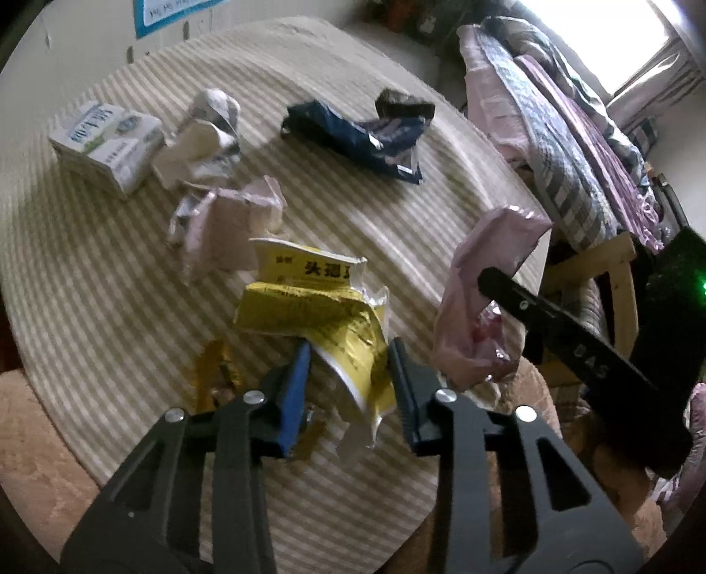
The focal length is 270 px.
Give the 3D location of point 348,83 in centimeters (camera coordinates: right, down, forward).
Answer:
(-0.3, -22.3, 25.5)

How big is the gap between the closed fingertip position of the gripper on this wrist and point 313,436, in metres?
0.060

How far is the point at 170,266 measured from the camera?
0.139 m

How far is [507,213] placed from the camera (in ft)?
0.496

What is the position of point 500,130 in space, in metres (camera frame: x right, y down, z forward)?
(0.258, -0.254, 0.368)

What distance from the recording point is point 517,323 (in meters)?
0.209

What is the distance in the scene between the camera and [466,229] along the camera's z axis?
0.234 meters

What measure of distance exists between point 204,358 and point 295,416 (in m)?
0.082

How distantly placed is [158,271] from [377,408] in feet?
0.476

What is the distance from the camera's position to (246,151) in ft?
0.595

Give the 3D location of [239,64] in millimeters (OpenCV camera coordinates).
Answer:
(-123, -236, 213)

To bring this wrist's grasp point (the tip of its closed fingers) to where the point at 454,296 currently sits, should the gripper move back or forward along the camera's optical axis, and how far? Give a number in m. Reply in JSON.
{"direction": "forward", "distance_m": 0.036}

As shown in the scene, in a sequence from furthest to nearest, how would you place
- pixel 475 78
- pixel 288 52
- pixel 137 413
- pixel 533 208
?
1. pixel 475 78
2. pixel 533 208
3. pixel 288 52
4. pixel 137 413

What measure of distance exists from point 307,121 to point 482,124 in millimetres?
438

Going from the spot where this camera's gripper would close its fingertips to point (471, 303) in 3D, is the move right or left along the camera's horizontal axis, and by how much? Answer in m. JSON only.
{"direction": "right", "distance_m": 0.077}

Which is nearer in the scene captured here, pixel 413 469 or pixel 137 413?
pixel 137 413

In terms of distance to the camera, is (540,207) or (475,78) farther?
(475,78)

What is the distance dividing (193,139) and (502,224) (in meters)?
0.198

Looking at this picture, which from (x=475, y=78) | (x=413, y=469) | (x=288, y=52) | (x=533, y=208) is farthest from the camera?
(x=475, y=78)

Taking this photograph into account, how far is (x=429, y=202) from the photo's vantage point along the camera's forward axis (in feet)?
0.754

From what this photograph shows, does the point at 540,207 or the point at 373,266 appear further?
the point at 540,207

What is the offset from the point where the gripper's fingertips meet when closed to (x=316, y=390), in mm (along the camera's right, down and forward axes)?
(-20, 31, 18)

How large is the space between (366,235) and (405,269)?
0.038m

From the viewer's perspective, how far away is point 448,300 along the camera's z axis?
168mm

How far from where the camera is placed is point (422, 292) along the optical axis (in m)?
0.194

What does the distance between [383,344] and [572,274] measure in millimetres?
506

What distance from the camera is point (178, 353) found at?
127 mm
